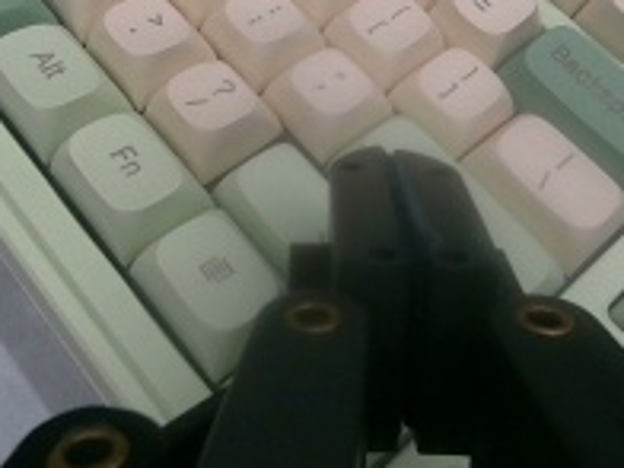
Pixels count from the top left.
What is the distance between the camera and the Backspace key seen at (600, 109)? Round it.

12 centimeters

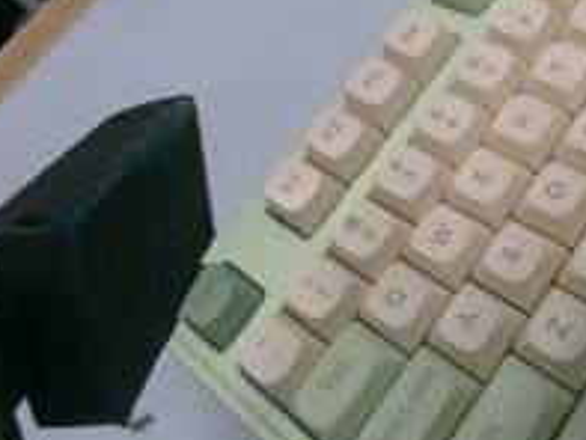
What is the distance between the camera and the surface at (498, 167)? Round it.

16 centimeters

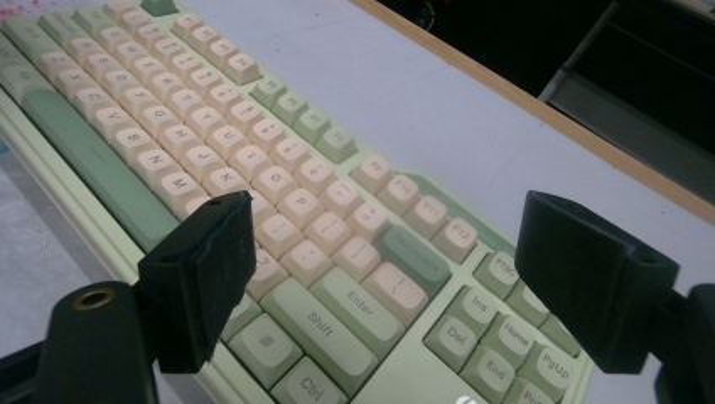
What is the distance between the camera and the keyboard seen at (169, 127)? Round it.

19 centimeters

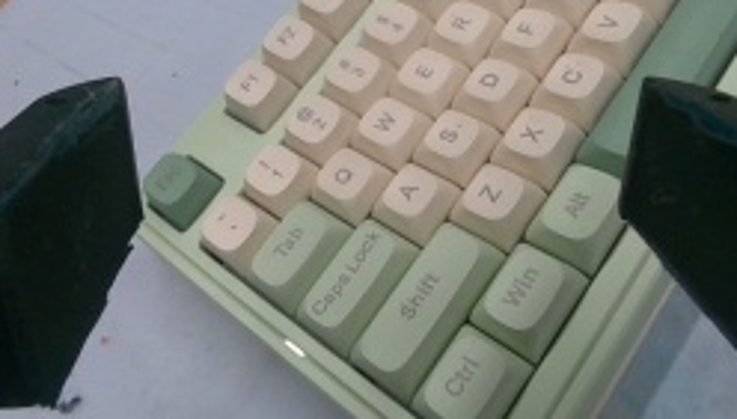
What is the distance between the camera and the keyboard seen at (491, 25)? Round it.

18 centimeters

